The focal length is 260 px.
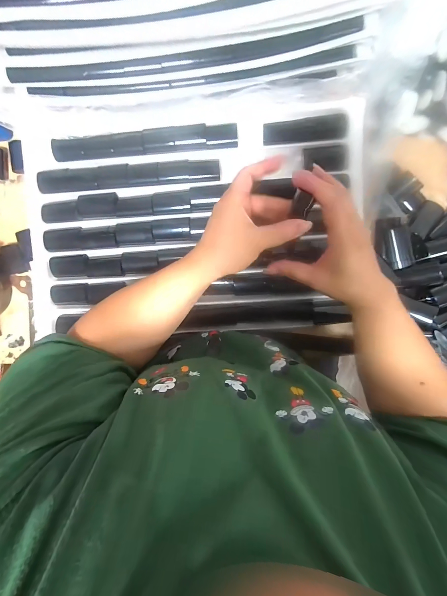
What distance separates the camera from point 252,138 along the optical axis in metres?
0.39

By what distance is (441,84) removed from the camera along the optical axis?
356mm

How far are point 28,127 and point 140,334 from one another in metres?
0.36

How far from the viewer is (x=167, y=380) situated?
247 millimetres

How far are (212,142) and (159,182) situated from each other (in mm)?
99

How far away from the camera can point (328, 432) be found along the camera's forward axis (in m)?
0.23

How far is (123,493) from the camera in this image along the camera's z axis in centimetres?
15.7

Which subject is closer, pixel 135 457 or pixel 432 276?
pixel 135 457

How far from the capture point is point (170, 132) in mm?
389

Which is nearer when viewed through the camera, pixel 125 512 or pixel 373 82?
pixel 125 512

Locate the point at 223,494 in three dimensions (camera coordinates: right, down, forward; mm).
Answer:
(0, 127, 170)

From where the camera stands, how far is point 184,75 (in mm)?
345

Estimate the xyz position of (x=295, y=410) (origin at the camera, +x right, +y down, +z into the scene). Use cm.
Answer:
(6.8, 10.6, 24.7)

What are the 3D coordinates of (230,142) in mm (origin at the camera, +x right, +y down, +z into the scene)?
(10, -232, 391)

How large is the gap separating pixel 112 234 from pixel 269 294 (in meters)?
0.26

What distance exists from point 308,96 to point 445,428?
0.43 meters

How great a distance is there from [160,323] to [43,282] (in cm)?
26.1

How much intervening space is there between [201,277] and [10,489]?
0.21 m

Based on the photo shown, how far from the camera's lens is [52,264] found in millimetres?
416

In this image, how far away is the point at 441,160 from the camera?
0.38 meters

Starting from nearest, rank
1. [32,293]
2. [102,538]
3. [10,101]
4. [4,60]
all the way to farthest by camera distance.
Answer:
[102,538]
[4,60]
[10,101]
[32,293]

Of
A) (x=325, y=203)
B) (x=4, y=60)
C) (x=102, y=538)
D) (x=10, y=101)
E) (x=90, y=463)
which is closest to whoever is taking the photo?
(x=102, y=538)

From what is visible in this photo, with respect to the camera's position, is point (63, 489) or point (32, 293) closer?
point (63, 489)
